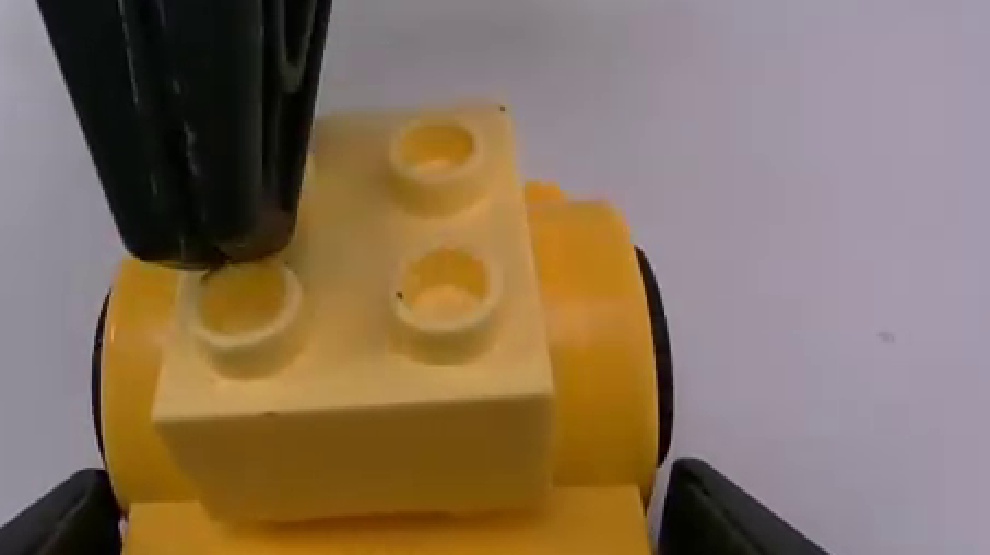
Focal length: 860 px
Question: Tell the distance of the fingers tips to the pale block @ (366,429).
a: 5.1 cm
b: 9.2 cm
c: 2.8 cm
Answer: c: 2.8 cm

